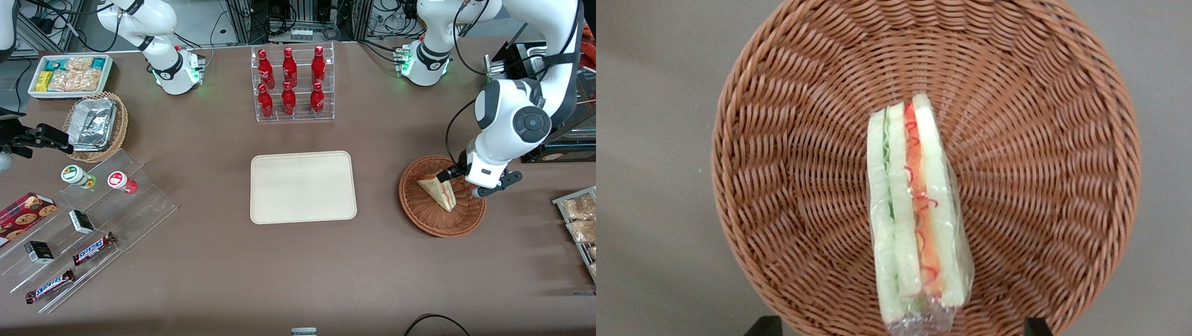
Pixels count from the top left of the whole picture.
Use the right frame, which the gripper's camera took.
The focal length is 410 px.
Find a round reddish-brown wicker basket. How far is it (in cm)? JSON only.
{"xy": [1049, 145], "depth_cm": 30.7}
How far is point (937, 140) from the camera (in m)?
0.264
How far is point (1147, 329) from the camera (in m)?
0.350
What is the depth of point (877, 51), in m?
0.302
